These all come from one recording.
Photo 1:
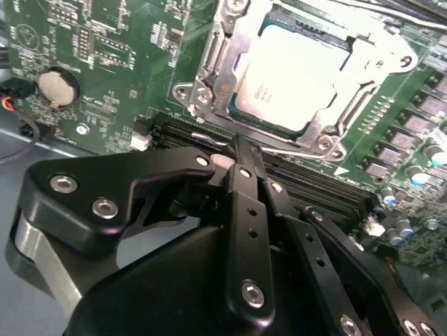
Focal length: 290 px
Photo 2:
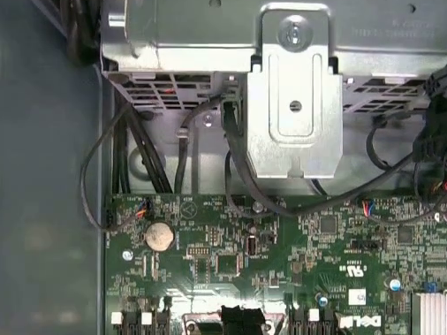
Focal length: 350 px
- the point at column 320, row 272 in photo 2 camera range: 25.4 cm
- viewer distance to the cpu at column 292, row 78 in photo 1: 13.7 cm
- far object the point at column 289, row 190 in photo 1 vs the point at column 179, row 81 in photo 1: the point at column 289, row 190 in photo 1
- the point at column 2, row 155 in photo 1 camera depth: 16.6 cm
